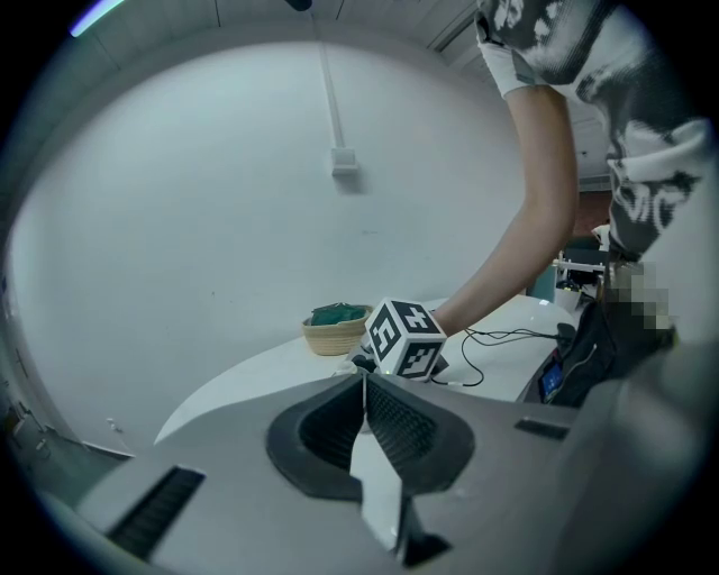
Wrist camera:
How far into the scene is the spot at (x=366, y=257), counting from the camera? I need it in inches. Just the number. 25.7
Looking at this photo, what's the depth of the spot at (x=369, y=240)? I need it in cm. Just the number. 64.7
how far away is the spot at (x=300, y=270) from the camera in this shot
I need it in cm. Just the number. 57.9
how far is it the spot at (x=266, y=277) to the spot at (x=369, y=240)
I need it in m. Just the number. 0.401
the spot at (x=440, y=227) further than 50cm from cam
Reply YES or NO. YES
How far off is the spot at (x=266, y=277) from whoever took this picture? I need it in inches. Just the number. 21.4
